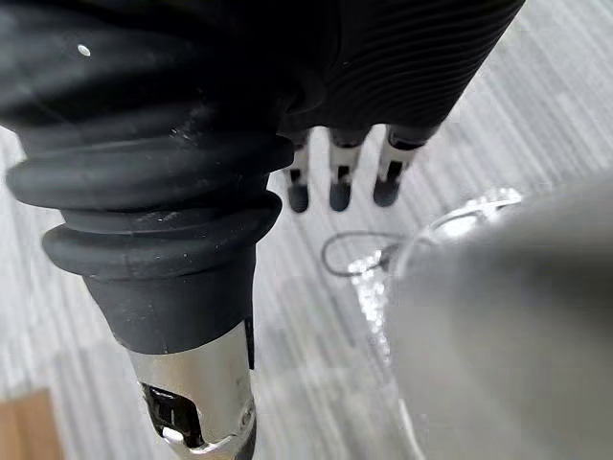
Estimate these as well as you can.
what's the real distance pixel (537, 94) to pixel (322, 279)
Report lengths in cm. 60.6
Work out how far pixel (242, 140) is from the camera's viewpoint. Report lengths in cm. 6.2
Let me know the depth of pixel (537, 94). Report lengths in cm. 61.3
Pixel (350, 73) and pixel (551, 18): distance? Report lengths in cm. 93.5
Am I right that pixel (322, 279) is closer to the camera than pixel (350, 73), or not? Answer yes or no. no
How far back from the lens is pixel (551, 18)? Report lengths in cm. 65.3
